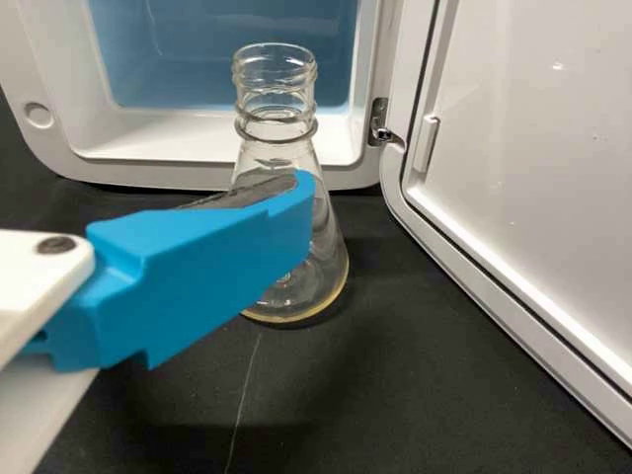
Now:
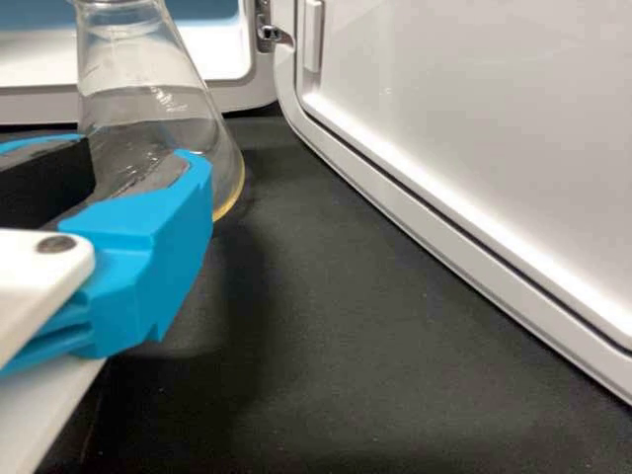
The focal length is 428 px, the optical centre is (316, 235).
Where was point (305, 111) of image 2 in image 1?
[408, 201]
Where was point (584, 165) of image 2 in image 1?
out of view
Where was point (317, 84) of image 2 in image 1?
[422, 181]
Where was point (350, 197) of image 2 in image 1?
[443, 282]
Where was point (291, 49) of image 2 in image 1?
[401, 150]
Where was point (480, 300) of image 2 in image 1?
[569, 400]
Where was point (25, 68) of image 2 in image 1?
[175, 145]
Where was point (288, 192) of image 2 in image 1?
[386, 270]
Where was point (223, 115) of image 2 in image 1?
[329, 192]
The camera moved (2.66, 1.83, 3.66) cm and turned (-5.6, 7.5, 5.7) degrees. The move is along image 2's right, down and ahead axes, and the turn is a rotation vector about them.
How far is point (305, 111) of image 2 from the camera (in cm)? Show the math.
Same point in image 1: (408, 201)
Lens distortion: small
With the camera's turn undone = (408, 201) rotated by (5.6, -7.5, -5.7) degrees = (346, 153)
Shift in y = 153 - 111 = 42 px
Pixels from centre = 153 - 235 = -82 px
Depth = (focal length · move down - pixels from centre · move ahead) / shift = (428 · 1.83 - (-82) · 3.66) / 42 = (783.24 - (-300.12)) / 42 = 1083.36 / 42 = 25.8 cm
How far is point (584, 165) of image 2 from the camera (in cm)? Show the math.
Same point in image 1: out of view, so can't triangulate
Estimated depth ≈ 14.3 cm
